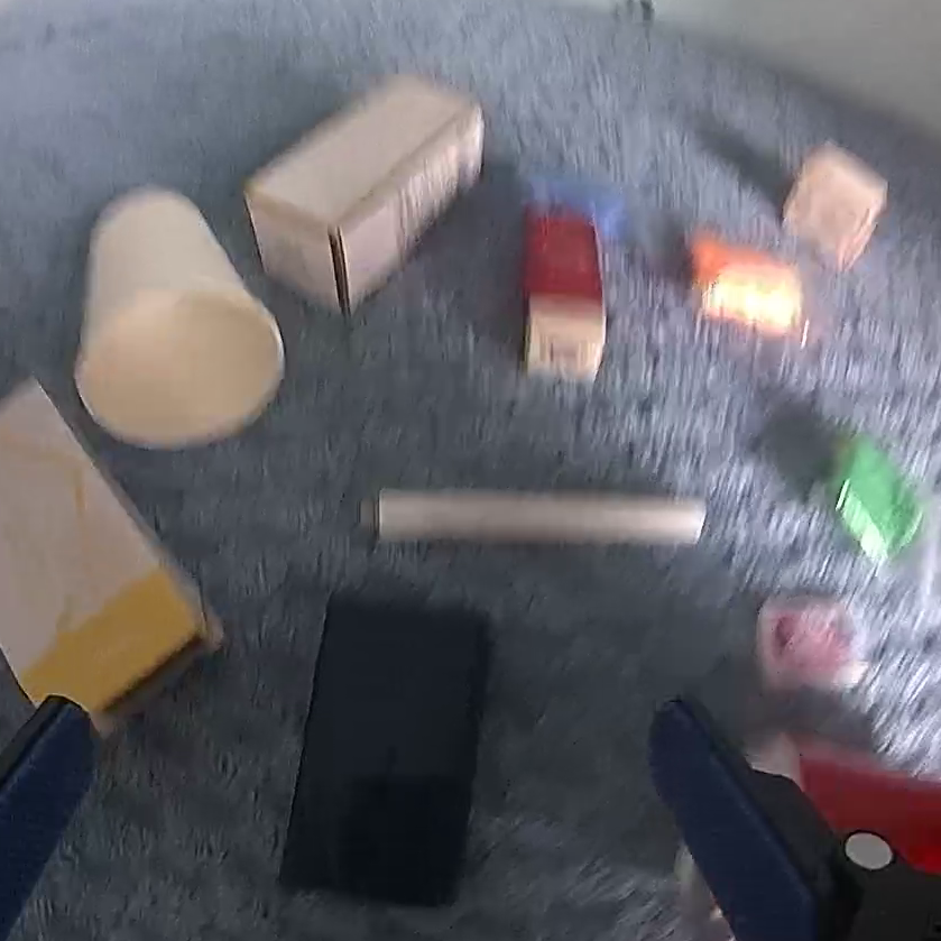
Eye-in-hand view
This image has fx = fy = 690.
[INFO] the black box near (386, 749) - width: 0.048 metres.
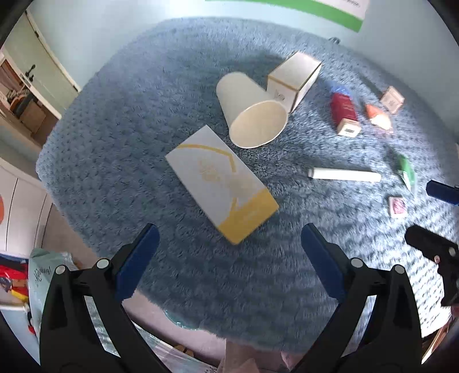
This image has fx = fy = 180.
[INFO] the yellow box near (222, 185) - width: 0.058 metres.
